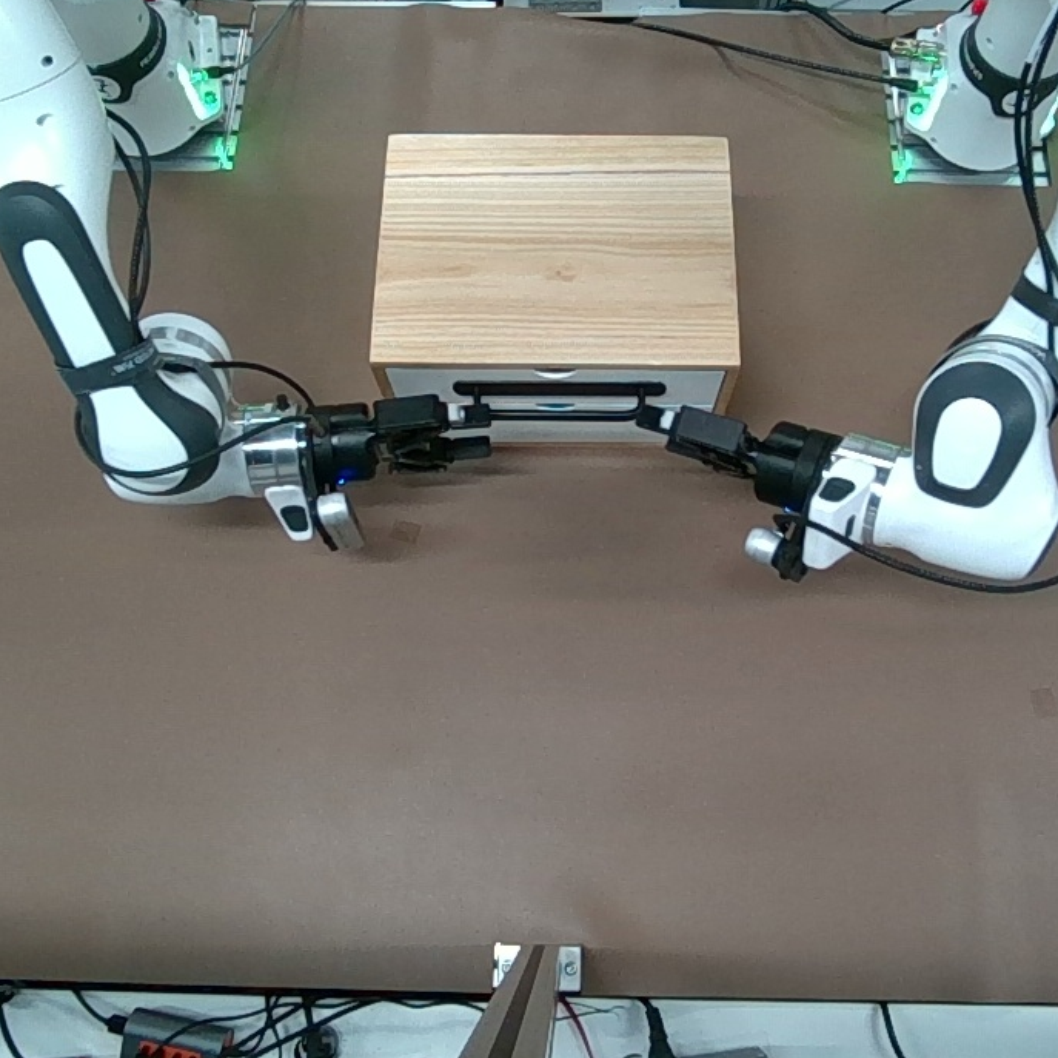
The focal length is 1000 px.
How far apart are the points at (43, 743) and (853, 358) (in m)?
0.985
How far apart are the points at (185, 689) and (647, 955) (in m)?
0.540
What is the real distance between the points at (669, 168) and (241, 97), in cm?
63.1
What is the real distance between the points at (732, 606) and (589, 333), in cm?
34.2
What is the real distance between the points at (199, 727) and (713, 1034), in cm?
59.2
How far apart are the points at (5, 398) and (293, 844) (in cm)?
61.6
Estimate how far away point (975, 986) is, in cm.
95.5
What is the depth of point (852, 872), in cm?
99.3
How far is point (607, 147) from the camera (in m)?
1.013
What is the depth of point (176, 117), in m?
1.247
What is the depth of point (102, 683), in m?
1.057
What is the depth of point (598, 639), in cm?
106.9
